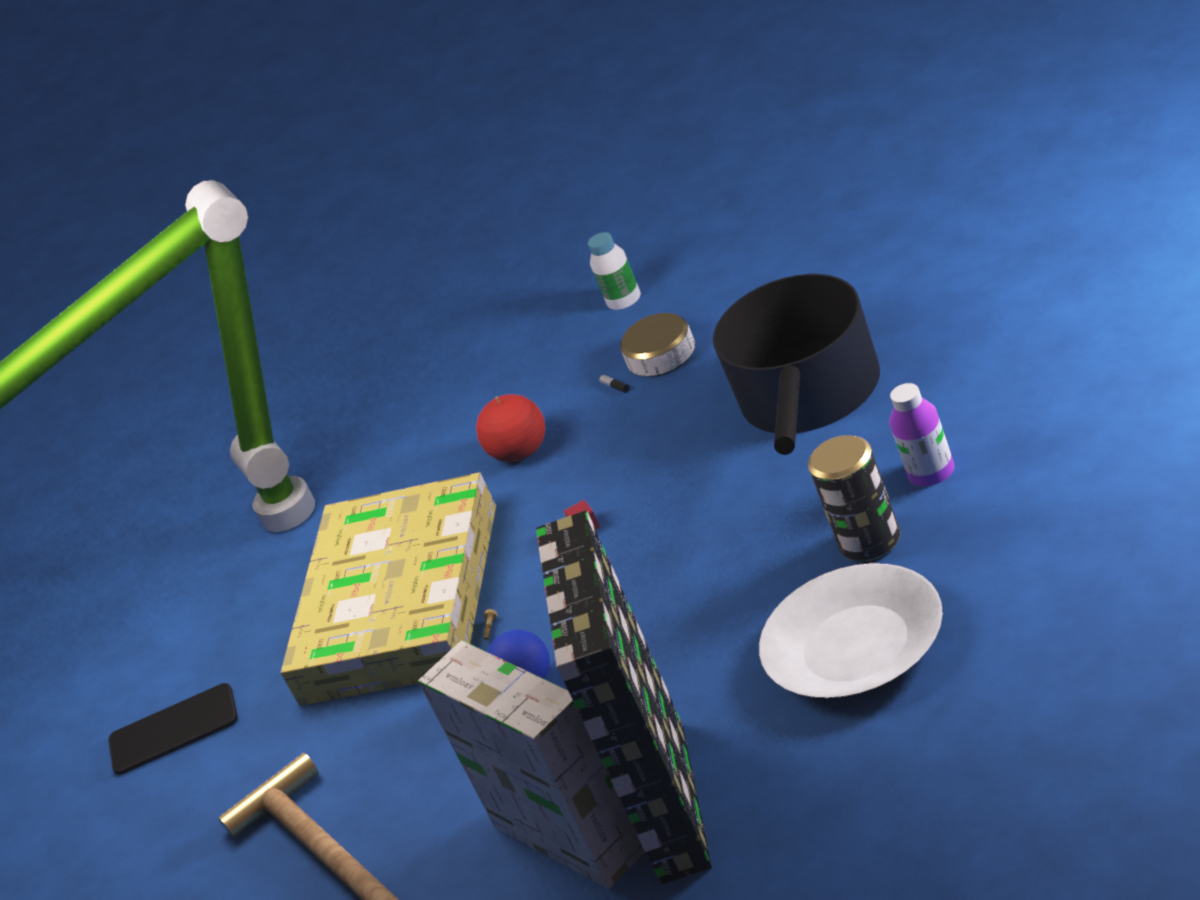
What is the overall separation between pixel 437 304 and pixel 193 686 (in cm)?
68.3

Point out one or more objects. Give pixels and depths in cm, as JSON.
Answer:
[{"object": "box", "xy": [389, 588], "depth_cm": 283.6}]

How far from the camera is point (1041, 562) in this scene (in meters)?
2.596

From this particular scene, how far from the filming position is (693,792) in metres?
2.483

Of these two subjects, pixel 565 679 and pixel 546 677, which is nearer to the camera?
pixel 565 679

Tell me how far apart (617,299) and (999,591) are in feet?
2.587

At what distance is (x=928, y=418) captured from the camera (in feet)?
8.871

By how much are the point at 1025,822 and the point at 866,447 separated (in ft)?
1.510

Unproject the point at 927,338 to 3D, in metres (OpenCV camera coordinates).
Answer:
(0.370, -0.126, 2.947)

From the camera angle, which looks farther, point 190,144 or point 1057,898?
point 190,144

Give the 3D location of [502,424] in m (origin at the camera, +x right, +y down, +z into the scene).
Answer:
(-0.112, -0.029, 2.983)

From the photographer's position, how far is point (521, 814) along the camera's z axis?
2486 mm

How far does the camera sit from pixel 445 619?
9.057 ft

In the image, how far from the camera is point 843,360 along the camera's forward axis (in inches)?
112.28

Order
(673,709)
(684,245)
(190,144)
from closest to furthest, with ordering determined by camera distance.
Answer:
(673,709)
(684,245)
(190,144)

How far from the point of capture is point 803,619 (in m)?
2.634

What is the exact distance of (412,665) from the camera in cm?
276.2

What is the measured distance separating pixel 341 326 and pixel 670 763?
1.175 m
